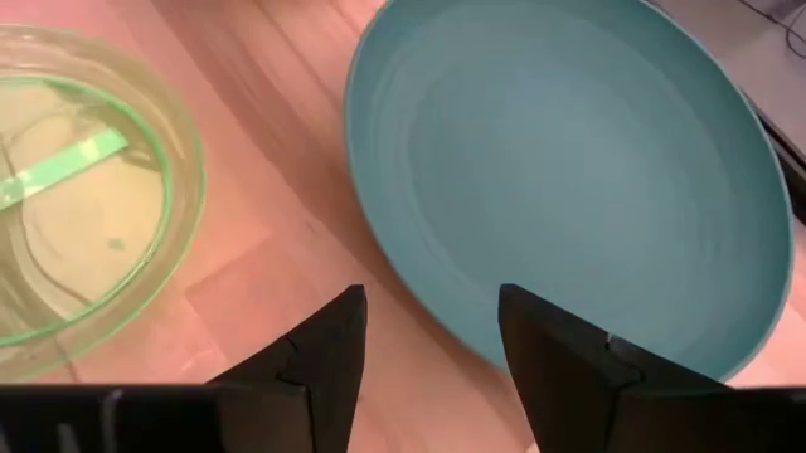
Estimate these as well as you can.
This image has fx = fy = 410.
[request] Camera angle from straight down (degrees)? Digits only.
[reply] 24
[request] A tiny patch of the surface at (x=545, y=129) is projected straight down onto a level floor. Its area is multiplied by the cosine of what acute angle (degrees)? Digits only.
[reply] 2
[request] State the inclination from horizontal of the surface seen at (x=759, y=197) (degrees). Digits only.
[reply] 38
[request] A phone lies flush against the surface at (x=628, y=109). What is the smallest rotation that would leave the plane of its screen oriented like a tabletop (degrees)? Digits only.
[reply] 22
